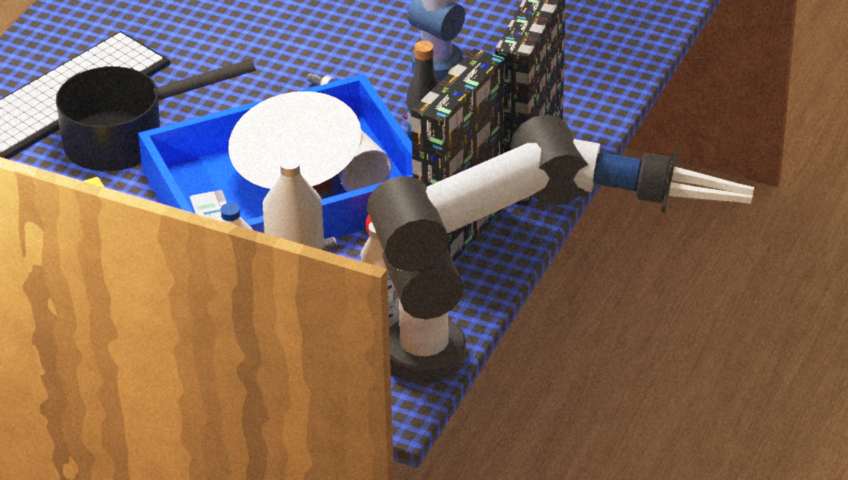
Please compute the straight-line distance between the spot at pixel (491,42) and the pot @ (119,111).
1: 16 feet
2: 2 feet
3: 8 feet
4: 4 feet
2
From the camera, how far is the pot @ (119,111)?
1: 15 feet
2: 23 feet
3: 36 feet
4: 57 feet
1
what is distance of the plate @ (296,134) to the camera
1: 14 feet
2: 27 feet
1
does the spot at pixel (749,135) sit closer to the lens than the spot at pixel (237,221) does
1: Yes
2: No
2
I want to know how far the spot at pixel (749,135) is from the spot at pixel (495,41).
1: 3 feet
2: 2 feet
3: 1 foot
1
In this image, which is closer: the spot at pixel (230,386) or the keyboard @ (38,96)?
1: the spot at pixel (230,386)
2: the keyboard @ (38,96)
1
Work out how far the spot at pixel (334,113) is from the camera's viewpoint.
1: 29 feet
2: 14 feet
2
